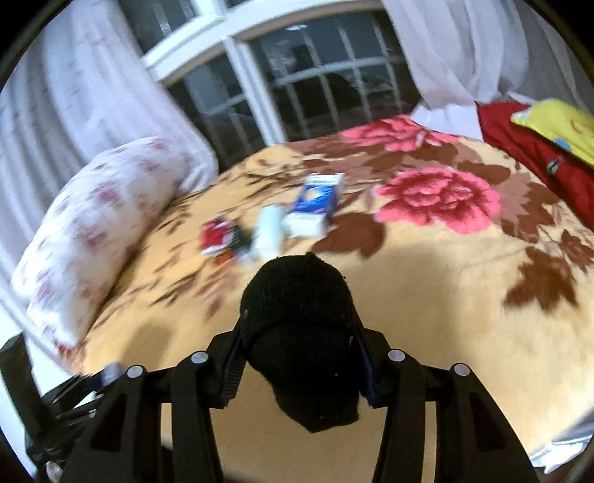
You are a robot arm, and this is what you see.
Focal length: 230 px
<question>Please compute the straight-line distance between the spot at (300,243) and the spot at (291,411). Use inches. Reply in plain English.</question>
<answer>Straight-line distance, the spot at (300,243) to the spot at (291,411): 9.7 in.</answer>
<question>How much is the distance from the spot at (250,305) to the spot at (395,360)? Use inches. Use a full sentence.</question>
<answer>Taking depth into account, the spot at (250,305) and the spot at (395,360) are 2.3 in apart.</answer>
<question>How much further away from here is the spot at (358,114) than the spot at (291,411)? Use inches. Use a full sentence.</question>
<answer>The front-to-back separation from the spot at (291,411) back to the spot at (358,114) is 21.2 in.</answer>
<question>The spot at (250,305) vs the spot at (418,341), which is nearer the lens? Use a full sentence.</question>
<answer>When the spot at (250,305) and the spot at (418,341) are compared by distance to the camera, the closer is the spot at (250,305).</answer>
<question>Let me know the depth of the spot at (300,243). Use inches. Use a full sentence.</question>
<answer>The image puts the spot at (300,243) at a depth of 12.3 in.</answer>
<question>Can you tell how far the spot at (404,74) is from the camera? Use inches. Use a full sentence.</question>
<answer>The depth of the spot at (404,74) is 19.1 in.</answer>
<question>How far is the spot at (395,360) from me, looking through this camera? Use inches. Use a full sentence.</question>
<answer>In camera coordinates, the spot at (395,360) has a depth of 2.8 in.</answer>
